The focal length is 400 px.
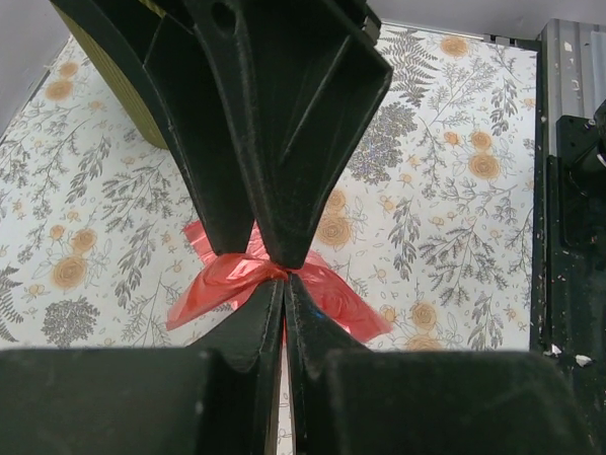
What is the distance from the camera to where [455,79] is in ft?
1.933

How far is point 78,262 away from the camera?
457mm

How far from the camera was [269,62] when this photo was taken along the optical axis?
0.401ft

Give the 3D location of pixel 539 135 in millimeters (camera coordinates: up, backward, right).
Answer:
(125, -550, 322)

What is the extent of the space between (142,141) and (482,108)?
0.475 m

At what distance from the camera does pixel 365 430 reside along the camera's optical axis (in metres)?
0.034

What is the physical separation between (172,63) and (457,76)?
549 millimetres

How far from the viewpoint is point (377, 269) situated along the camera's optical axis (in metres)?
0.463

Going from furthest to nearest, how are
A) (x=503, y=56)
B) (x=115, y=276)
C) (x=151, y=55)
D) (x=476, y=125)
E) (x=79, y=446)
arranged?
(x=503, y=56), (x=476, y=125), (x=115, y=276), (x=151, y=55), (x=79, y=446)

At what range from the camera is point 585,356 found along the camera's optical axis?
1.408ft

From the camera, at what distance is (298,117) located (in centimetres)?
13.1

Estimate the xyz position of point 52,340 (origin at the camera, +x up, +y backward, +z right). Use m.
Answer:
(-0.124, -0.419, -0.275)

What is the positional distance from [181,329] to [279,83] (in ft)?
1.192

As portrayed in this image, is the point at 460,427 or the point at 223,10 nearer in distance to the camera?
the point at 460,427

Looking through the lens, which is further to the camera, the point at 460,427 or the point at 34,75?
the point at 34,75

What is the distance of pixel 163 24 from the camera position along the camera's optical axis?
0.143m

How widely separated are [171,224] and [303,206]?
38.1cm

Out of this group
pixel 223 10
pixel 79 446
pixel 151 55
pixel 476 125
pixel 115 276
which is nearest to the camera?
pixel 79 446

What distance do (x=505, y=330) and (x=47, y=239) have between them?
0.542m

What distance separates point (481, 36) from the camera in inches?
25.42

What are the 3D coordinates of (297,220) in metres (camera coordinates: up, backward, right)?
(0.002, -0.134, -0.002)

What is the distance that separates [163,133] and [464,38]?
621 millimetres

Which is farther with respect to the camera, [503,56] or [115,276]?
[503,56]
